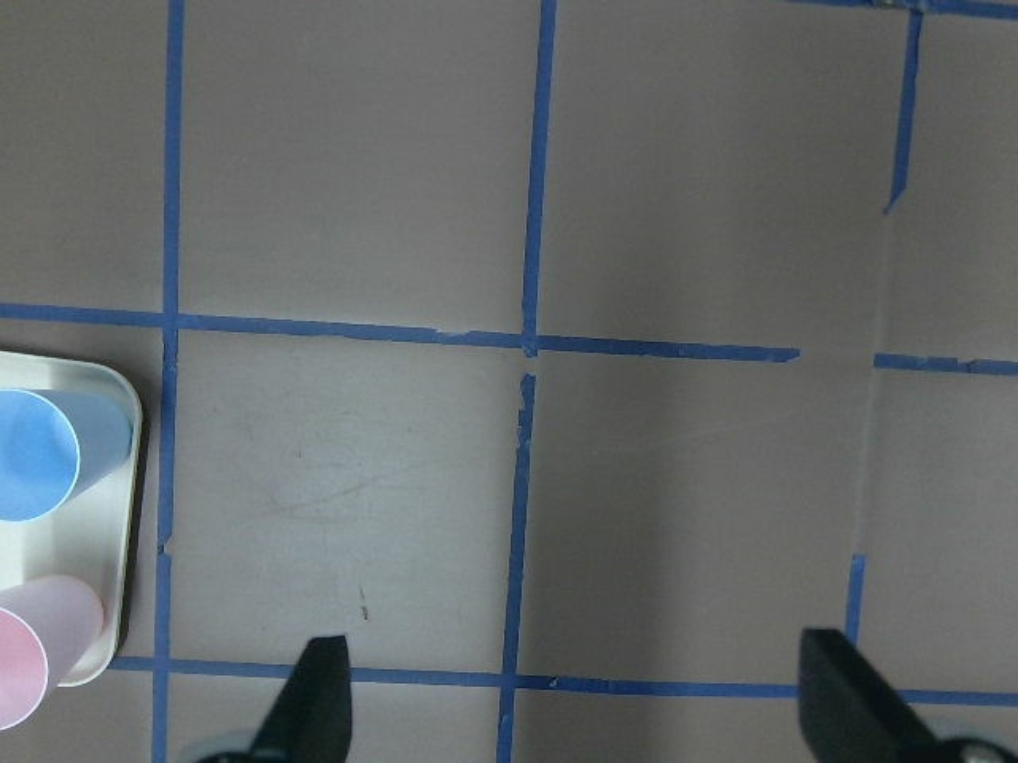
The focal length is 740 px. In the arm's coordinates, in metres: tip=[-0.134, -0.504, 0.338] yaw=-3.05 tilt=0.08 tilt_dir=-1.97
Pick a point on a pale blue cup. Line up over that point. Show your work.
Pale blue cup: at (83, 441)
Spot straight below the gripper: (516, 447)
Error right in the image ~ -0.249 m
Error up in the image ~ 0.021 m
Image right, in the arm's axes = (cos(yaw), sin(yaw)) = (cos(-3.05), sin(-3.05)) = (-0.996, -0.091)
Image up, in the arm's axes = (-sin(yaw), cos(yaw)) = (0.091, -0.996)
Move = error right * image right + error up * image up = -0.249 * (-0.996, -0.091) + 0.021 * (0.091, -0.996) = (0.250, 0.002) m
New position = tip + move = (-0.134, -0.504) + (0.250, 0.002) = (0.116, -0.502) m
Length of the move = sqrt(0.250**2 + 0.002**2) = 0.250 m
Lined up before moving (within 0.02 m)? 0.250 >= 0.02, so no
